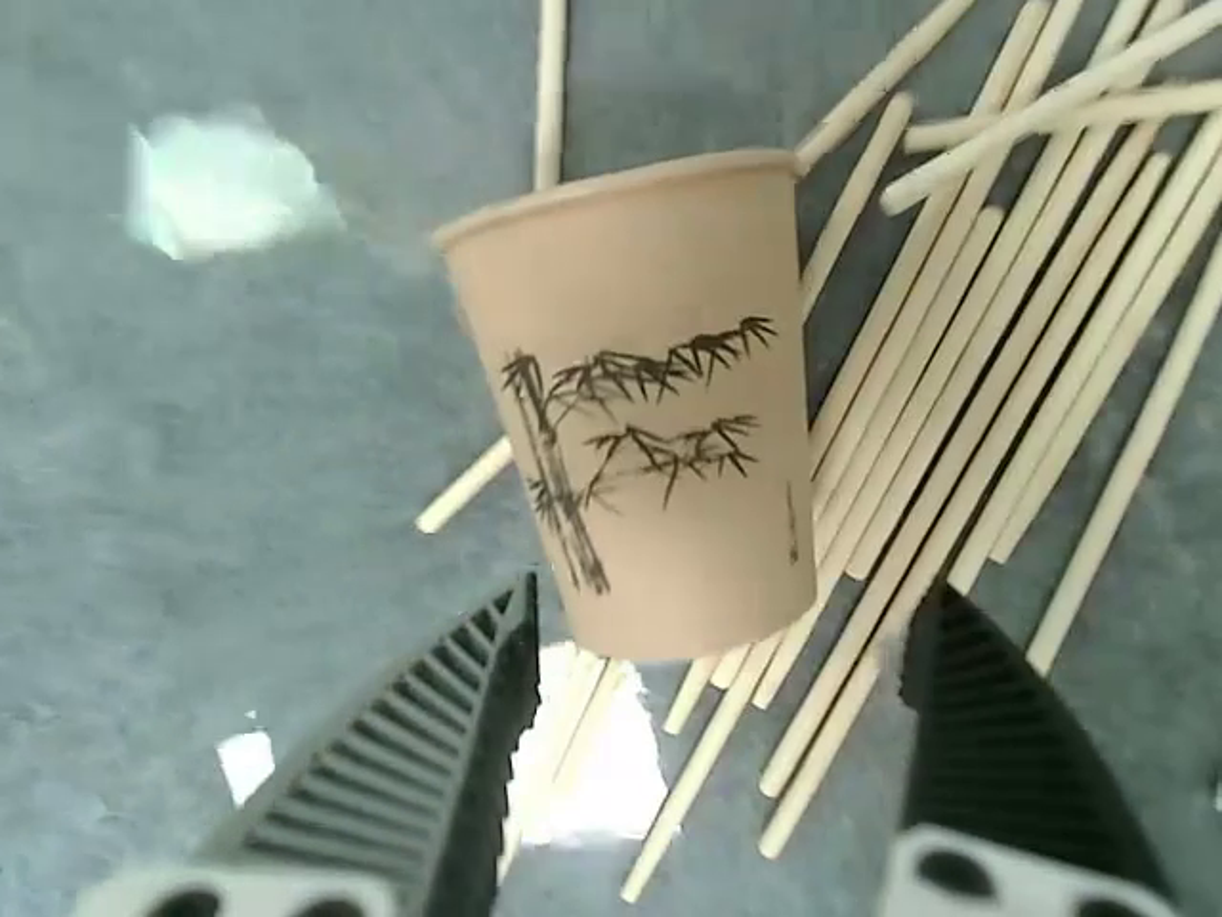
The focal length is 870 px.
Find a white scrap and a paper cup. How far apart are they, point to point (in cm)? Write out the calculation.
White scrap: at (220, 180), depth ≈ 18.3 cm
Paper cup: at (640, 438), depth ≈ 13.4 cm
Gap across the image ≈ 10.1 cm
Depth gap = 18.3 - 13.4 = 4.9 cm
Straight-line distance = √(gap across the image² + depth gap²) = √(10.1² + 4.9²) = 11.2 cm
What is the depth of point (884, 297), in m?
0.18
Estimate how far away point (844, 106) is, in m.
0.17
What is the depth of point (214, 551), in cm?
21.0
